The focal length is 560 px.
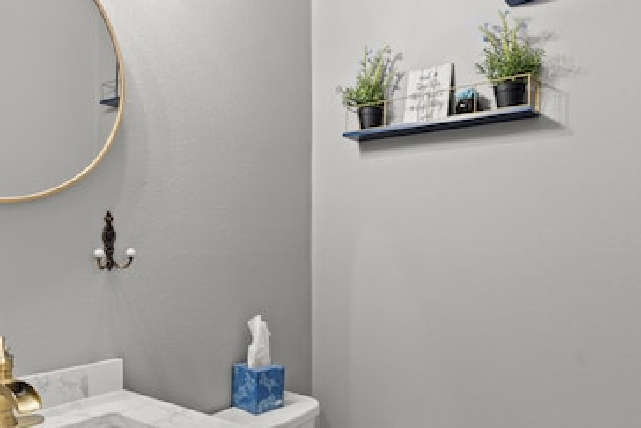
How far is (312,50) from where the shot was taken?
2.08m

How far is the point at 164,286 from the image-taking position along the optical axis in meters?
1.51

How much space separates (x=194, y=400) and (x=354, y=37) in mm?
1305

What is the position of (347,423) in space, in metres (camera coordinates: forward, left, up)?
(1.94, -0.10, -0.74)

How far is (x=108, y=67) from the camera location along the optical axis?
4.57ft

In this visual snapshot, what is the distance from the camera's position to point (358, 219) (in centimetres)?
194

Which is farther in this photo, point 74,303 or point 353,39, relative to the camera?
point 353,39

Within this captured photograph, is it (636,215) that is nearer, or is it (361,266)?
(636,215)

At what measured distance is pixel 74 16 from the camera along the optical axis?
1334 millimetres

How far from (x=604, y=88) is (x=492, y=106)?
0.98 ft

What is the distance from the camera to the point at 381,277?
188cm

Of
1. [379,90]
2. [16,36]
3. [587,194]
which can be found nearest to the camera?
[16,36]

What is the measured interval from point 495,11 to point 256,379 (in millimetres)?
1290

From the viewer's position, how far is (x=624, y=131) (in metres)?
1.46

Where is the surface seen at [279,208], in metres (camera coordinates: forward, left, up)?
(1.91, 0.14, 0.01)

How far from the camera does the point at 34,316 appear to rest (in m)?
1.21

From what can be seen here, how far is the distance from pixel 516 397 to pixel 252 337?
81cm

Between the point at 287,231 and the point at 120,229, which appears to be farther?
the point at 287,231

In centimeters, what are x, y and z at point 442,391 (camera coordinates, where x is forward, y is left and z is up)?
(173, -38, -56)

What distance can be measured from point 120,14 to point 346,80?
2.66ft

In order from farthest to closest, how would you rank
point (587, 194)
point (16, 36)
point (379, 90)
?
point (379, 90) → point (587, 194) → point (16, 36)

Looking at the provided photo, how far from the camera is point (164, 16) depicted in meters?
1.55

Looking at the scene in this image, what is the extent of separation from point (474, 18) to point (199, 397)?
1.38m
